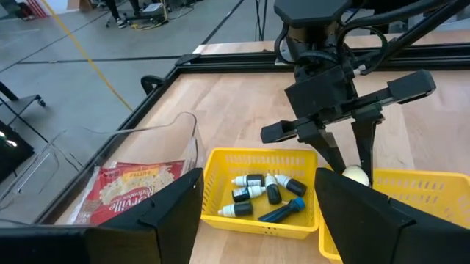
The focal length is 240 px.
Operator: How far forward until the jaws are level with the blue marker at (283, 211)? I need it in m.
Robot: 0.163
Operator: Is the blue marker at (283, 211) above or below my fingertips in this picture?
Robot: below
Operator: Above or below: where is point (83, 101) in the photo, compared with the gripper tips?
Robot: above
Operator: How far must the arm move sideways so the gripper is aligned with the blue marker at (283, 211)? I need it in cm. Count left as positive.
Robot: -5.0
